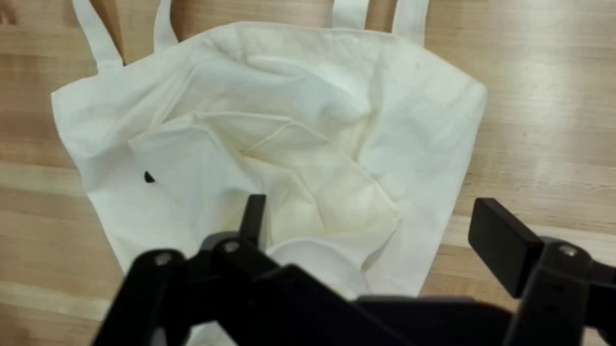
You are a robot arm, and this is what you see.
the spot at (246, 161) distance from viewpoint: 28 centimeters
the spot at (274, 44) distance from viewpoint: 30 centimeters
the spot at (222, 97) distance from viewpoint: 29 centimeters
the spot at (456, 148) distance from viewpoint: 28 centimeters
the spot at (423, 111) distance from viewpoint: 28 centimeters
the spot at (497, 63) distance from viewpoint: 29 centimeters
